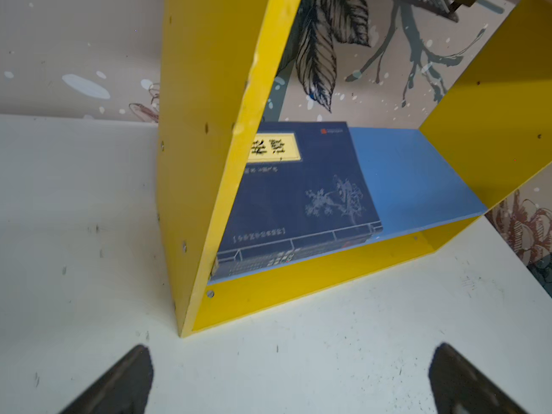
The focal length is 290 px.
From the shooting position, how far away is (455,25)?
2.055 feet

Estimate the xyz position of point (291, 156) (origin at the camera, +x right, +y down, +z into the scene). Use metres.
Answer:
(0.017, -0.050, 0.299)

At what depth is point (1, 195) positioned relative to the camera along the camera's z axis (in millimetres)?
388

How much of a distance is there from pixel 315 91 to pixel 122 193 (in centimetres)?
44.7

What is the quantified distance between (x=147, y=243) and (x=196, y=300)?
0.555 ft

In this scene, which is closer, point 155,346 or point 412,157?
point 155,346

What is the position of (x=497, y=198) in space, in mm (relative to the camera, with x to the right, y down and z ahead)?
(376, -14, 466)

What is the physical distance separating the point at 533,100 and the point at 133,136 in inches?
25.57

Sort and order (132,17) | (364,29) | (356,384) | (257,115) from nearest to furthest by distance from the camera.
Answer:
(257,115) → (356,384) → (132,17) → (364,29)

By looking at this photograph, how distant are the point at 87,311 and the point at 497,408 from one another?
0.390 m

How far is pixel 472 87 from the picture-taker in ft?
1.575

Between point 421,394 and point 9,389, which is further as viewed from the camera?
point 421,394

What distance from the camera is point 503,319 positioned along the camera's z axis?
54.1cm

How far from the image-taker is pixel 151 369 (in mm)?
102

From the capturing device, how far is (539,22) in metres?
0.390

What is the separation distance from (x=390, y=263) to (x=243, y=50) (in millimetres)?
483

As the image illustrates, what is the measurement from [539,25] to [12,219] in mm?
762

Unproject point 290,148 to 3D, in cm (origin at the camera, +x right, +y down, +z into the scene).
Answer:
(1.7, -5.9, 30.3)

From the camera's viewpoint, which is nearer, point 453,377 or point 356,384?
point 453,377

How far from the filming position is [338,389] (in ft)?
1.236

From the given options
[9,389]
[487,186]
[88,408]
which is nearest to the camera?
[88,408]

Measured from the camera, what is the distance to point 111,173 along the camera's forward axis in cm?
45.7

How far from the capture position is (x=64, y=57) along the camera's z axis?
1.452 ft
